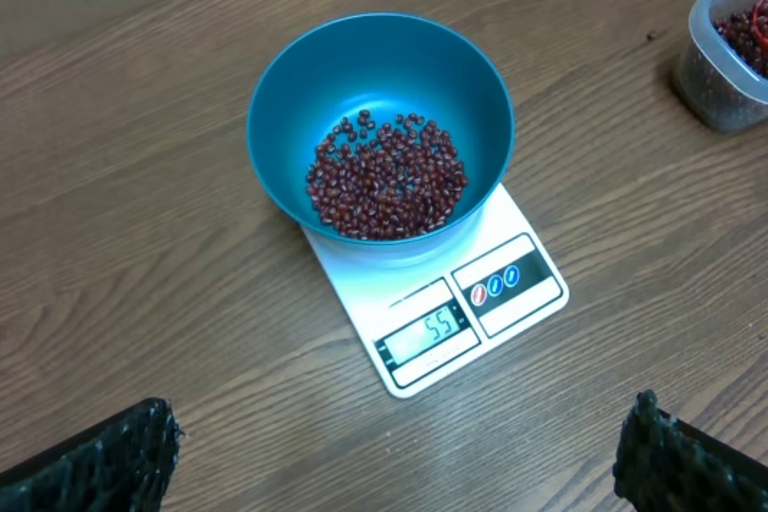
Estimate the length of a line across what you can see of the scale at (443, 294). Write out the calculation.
Real size ≈ 15.2 cm
Edges: (350, 317), (528, 222)
Size in the image = √((528 - 350)² + (317 - 222)²) = 202 px
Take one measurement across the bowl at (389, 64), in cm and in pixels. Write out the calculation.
Real size ≈ 16.8 cm
Edges: (247, 129), (513, 129)
Size in the image = 513 - 247 = 266 px
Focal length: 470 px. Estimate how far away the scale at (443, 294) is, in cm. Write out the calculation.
Depth = focal length · real size / size in the image = 470 · 15.2 / 202 = 35.4 cm
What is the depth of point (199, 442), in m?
0.328
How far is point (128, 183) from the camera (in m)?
0.392
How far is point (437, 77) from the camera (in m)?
0.345
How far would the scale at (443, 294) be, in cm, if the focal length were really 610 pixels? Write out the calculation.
Depth = focal length · real size / size in the image = 610 · 15.2 / 202 = 45.9 cm
